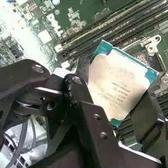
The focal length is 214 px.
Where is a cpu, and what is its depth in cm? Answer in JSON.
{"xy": [119, 83], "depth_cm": 14.4}
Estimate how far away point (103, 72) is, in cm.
14.0
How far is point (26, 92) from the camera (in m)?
0.098
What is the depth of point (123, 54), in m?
0.137
